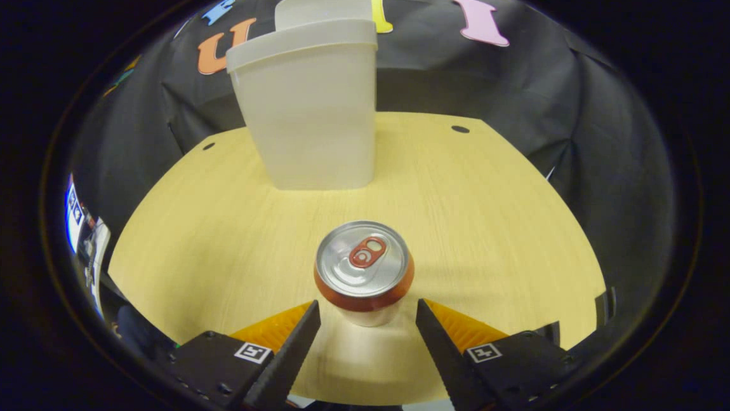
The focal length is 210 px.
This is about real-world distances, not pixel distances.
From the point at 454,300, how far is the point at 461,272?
0.040 metres

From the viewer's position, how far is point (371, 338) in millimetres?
155

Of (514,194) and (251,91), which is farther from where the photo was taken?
(514,194)

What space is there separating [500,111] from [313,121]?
0.655 m

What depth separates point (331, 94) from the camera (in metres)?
0.204

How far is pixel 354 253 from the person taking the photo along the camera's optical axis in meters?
0.111

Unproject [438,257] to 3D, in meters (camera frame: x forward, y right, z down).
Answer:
(0.220, 0.085, 0.068)

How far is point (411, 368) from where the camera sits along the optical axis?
0.414 feet

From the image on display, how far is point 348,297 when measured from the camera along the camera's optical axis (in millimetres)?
97

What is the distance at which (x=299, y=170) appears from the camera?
11.61 inches

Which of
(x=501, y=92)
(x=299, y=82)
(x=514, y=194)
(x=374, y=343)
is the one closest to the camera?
(x=374, y=343)

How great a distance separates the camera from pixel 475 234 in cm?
24.0

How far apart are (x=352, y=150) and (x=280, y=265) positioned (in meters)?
0.192

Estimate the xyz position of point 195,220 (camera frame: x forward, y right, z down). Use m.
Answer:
(0.283, -0.320, 0.024)

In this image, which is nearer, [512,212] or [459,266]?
[459,266]

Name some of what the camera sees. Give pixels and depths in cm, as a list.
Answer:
- pop can [364,270]: 10.5 cm
- desk [481,197]: 29.0 cm

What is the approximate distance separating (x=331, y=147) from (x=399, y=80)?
457 millimetres

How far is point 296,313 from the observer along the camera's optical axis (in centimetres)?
11.7
